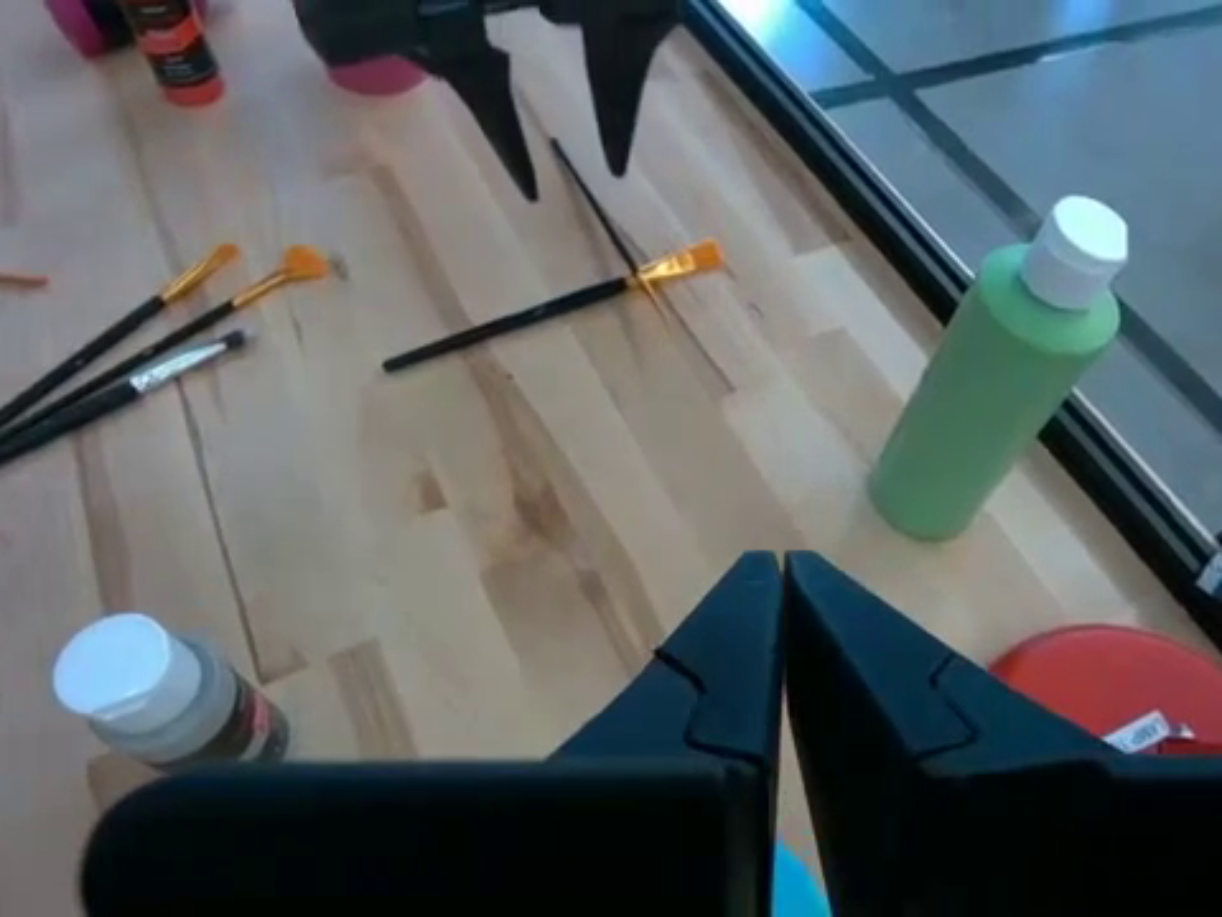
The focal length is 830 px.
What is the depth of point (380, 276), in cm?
42.0
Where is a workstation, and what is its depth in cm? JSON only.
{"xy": [431, 536], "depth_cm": 34.7}
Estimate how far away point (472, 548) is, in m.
0.346
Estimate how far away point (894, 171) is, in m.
1.868
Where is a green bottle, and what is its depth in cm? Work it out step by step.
Position in the image: (1037, 317)
Opposite edges: (949, 327), (1056, 409)
Size in the image = √((1056 − 949)² + (409 − 327)²) = 135 px
Actual size ≈ 4.7 cm
Depth = focal length × actual size ÷ size in the image = 830 × 4.7 ÷ 135 = 28.9 cm
